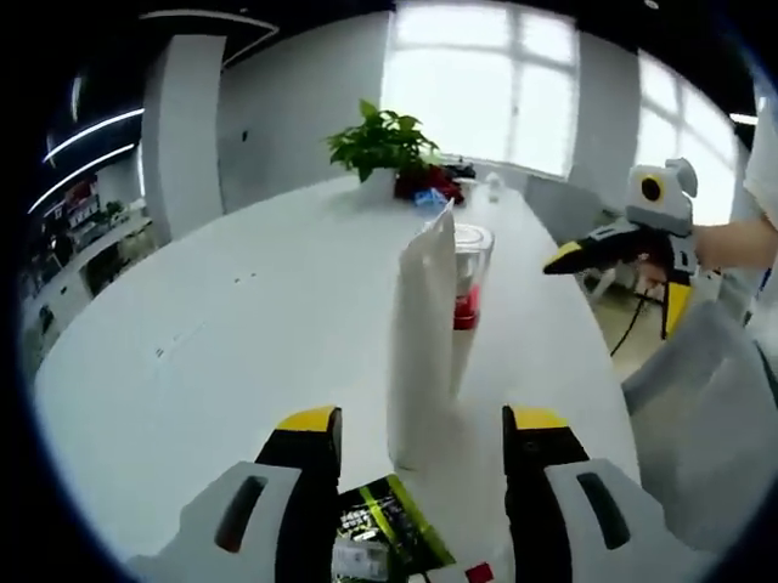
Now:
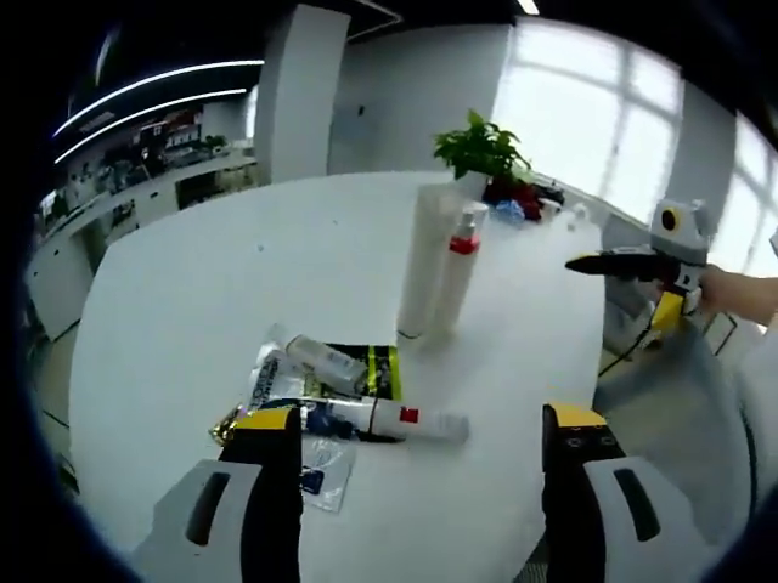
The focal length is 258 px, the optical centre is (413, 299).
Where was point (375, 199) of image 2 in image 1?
[277, 233]
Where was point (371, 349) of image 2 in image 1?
[365, 492]
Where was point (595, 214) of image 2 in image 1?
[507, 179]
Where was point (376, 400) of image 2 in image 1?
[424, 576]
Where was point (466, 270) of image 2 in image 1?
[472, 346]
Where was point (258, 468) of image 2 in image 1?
on the gripper
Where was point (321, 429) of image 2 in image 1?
out of view
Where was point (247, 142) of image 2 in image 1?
[142, 201]
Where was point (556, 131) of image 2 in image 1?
[451, 107]
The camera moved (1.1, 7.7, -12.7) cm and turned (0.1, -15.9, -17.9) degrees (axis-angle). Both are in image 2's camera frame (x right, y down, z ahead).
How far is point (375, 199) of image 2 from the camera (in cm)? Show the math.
Same point in image 1: (277, 233)
Lens distortion: too large to triangulate
Estimated depth ≈ 78.6 cm
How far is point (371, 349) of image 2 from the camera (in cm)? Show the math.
Same point in image 1: (365, 492)
Lens distortion: too large to triangulate
Estimated depth ≈ 28.9 cm
